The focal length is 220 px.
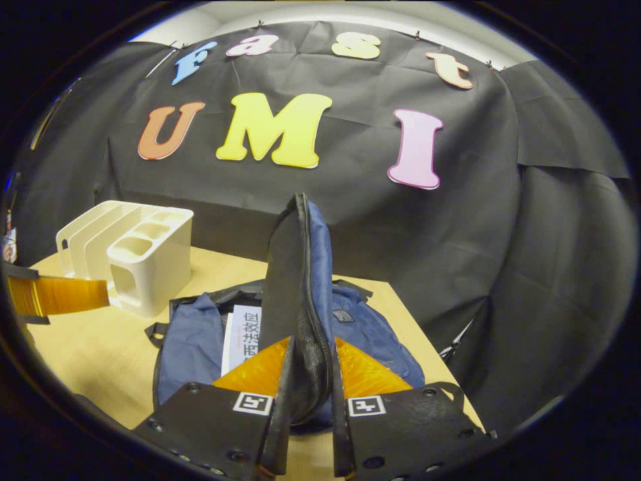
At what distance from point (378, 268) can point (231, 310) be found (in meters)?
0.482

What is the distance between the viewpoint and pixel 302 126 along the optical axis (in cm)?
59.6

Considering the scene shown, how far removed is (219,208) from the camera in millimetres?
644

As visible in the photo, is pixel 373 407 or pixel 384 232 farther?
pixel 384 232

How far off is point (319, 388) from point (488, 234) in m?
0.762

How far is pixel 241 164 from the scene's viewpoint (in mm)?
632

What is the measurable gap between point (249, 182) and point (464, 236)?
71.3cm

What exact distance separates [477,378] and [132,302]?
1.035m

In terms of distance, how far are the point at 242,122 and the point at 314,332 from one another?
757 millimetres

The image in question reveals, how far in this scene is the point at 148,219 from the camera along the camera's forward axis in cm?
37.7

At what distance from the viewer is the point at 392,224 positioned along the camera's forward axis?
2.073 ft

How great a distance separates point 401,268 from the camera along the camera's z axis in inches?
26.88

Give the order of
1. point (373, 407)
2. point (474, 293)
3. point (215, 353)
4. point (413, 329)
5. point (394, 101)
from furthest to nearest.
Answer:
point (474, 293)
point (394, 101)
point (413, 329)
point (215, 353)
point (373, 407)

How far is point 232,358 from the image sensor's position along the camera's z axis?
8.88 inches

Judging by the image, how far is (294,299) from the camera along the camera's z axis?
14.3cm

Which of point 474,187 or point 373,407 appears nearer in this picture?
point 373,407

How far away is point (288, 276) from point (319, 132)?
1.945 feet

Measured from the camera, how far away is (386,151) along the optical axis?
0.568 meters

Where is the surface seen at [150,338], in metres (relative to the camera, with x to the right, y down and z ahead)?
(-0.285, 0.176, 0.245)

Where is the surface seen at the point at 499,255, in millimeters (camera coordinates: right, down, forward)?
(628, 38, 577)

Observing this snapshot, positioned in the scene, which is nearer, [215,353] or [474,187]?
[215,353]

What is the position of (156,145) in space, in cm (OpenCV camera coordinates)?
(-65.9, -47.0, 62.8)

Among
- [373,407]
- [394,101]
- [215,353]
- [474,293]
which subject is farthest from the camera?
[474,293]
